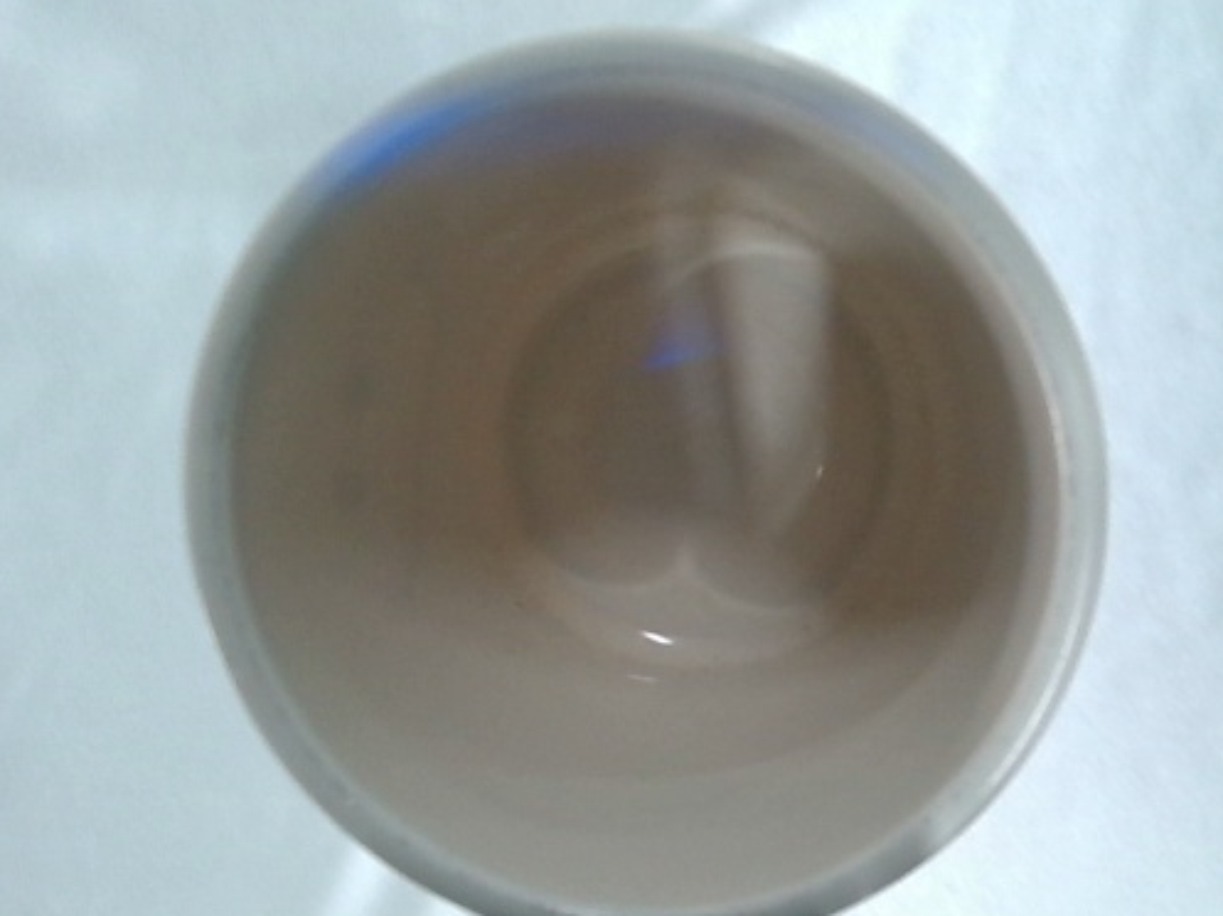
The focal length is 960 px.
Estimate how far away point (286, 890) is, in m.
0.29
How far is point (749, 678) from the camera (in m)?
0.16
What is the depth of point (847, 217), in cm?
15.9
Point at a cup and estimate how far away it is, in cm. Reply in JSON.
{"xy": [648, 449], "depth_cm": 17.8}
